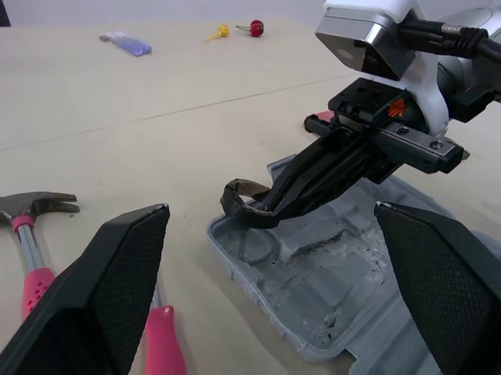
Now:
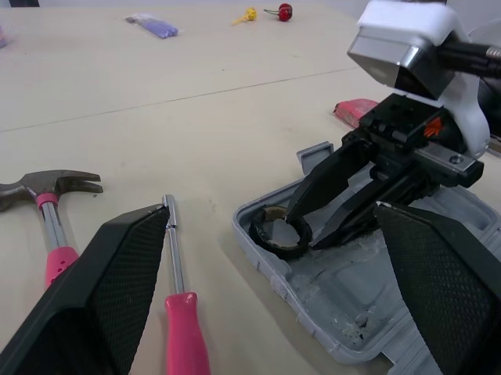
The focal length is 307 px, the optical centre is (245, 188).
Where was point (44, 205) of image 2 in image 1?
[20, 227]
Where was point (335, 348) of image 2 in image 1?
[303, 347]
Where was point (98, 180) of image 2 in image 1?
[74, 200]
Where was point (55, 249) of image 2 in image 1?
[32, 271]
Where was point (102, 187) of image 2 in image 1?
[78, 206]
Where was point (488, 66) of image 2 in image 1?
moved
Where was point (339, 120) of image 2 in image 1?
[308, 132]
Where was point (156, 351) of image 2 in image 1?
[134, 363]
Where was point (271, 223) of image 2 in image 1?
[244, 233]
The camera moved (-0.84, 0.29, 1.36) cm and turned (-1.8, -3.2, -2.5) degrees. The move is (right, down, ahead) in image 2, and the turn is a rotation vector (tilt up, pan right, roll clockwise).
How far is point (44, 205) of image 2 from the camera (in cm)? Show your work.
In image 1: (20, 227)
Lens distortion: small
Corrected for the turn = (20, 227) rotated by (1.8, 3.2, 2.5) degrees = (45, 207)
Parallax in y = 207 - 205 = 2 px, too small to triangulate
Estimated depth ≈ 21.5 cm
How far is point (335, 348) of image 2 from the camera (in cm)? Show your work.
In image 1: (303, 347)
Lens distortion: small
Corrected for the turn = (303, 347) rotated by (1.8, 3.2, 2.5) degrees = (313, 339)
Parallax in x = 313 - 335 = -22 px
Pixels from centre = 313 - 245 = 68 px
Depth = (focal length * move right - pixels from centre * move ahead) / parallax = (307 * (-0.84) - 68 * 1.36) / (-22) = (-257.88 - 92.48) / (-22) = -350.36 / (-22) = 15.9 cm
